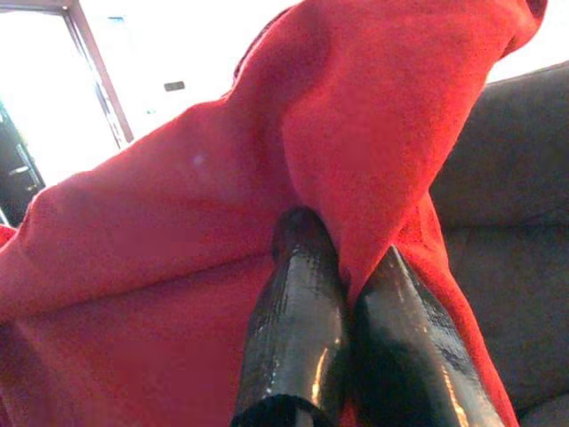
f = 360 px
Taking depth into account, the spot at pixel 316,260 and the spot at pixel 169,214 are 2.4 inches apart.
The distance from the spot at pixel 430,140 to the spot at pixel 349,141 is 0.6 inches.
The 3D distance between the spot at pixel 450,133 and the spot at pixel 112,218 comes to 3.8 inches.
The image puts the spot at pixel 112,218 at a depth of 4.4 inches.
In camera coordinates, the spot at pixel 169,214 has a depth of 4.2 inches.
The image puts the spot at pixel 430,140 at a depth of 2.5 inches.
